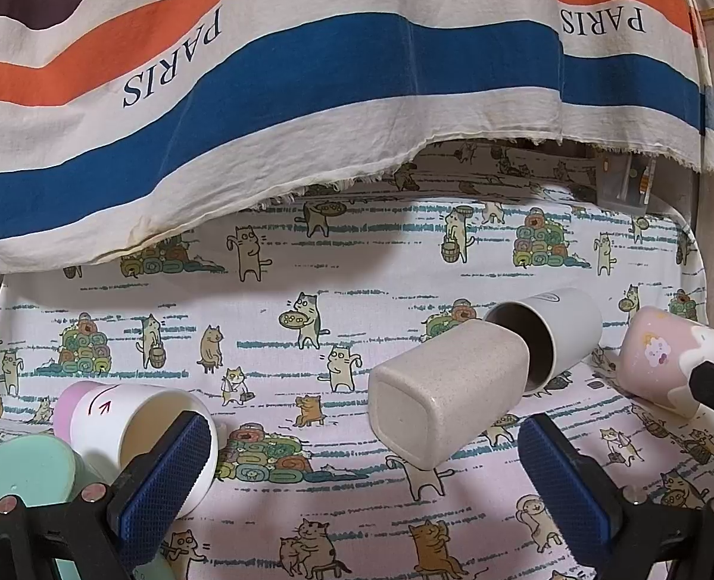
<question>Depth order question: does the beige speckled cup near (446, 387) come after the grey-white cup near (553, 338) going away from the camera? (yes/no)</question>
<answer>No.</answer>
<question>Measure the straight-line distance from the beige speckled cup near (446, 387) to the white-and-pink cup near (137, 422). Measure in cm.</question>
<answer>Roughly 16.7 centimeters.</answer>
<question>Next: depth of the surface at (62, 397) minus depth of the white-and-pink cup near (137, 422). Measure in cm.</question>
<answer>Roughly 2.5 centimeters.</answer>
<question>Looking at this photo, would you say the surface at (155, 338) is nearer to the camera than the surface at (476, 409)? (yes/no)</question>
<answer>No.</answer>
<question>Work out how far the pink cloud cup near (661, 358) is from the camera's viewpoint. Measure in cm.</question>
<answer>Roughly 21.6 centimeters.</answer>
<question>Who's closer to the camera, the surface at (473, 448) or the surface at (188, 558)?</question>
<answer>The surface at (188, 558).</answer>
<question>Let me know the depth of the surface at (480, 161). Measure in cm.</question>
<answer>Roughly 47.1 centimeters.</answer>
